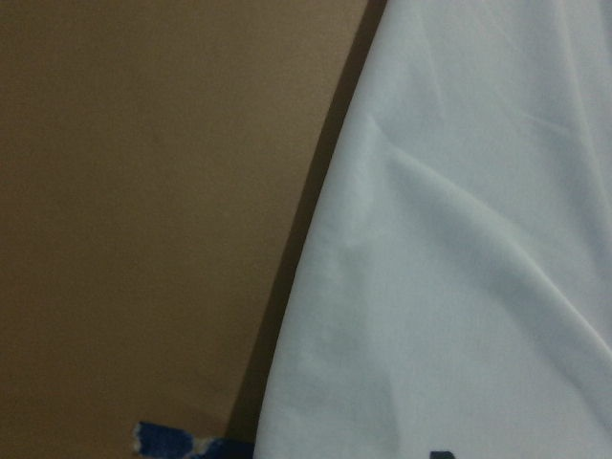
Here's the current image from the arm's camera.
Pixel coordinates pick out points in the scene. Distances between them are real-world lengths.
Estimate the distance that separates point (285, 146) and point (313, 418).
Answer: Approximately 4.0 inches.
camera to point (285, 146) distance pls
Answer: Approximately 6.7 inches.
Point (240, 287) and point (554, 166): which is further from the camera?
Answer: Point (554, 166).
